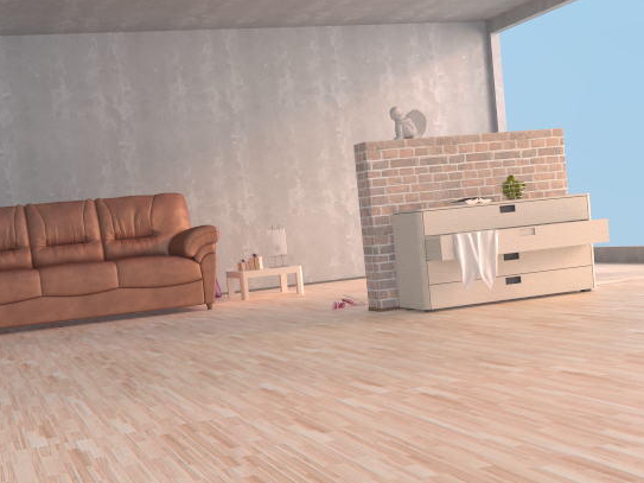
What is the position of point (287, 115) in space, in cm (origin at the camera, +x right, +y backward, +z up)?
(-33, -1021, 120)

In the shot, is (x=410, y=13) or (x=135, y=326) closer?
(x=135, y=326)

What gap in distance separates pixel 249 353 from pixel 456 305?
1657 mm

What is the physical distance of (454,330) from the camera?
514cm

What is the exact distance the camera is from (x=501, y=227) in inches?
249

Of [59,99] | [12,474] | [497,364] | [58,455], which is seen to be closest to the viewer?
[12,474]

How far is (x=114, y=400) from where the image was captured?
393 cm

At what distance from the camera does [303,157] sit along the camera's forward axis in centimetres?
1025

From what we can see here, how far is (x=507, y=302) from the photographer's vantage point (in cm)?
638

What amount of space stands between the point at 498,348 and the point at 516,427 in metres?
1.60

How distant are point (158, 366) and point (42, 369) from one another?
70 centimetres

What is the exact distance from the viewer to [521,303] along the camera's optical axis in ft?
20.4

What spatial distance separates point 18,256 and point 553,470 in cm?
668

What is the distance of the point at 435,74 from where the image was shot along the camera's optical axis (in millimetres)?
10714

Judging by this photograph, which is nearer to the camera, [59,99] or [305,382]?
[305,382]

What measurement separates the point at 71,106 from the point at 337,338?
5.15 meters

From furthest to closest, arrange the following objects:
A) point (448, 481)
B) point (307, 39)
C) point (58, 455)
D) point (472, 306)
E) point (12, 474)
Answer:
point (307, 39), point (472, 306), point (58, 455), point (12, 474), point (448, 481)

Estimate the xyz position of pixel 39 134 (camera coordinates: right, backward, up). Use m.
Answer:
(-2.50, -9.47, 0.94)

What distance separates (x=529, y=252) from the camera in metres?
6.38

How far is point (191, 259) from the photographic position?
27.0 feet

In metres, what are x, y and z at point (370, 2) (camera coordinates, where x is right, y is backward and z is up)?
(0.43, -9.44, 2.10)

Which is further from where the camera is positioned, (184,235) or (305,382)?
(184,235)

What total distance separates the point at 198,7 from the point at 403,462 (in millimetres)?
7053
